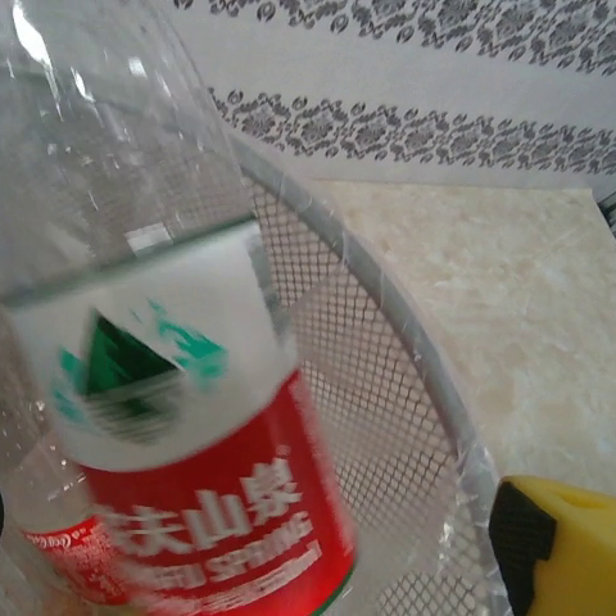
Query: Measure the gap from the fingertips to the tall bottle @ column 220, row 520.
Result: 2.0 centimeters
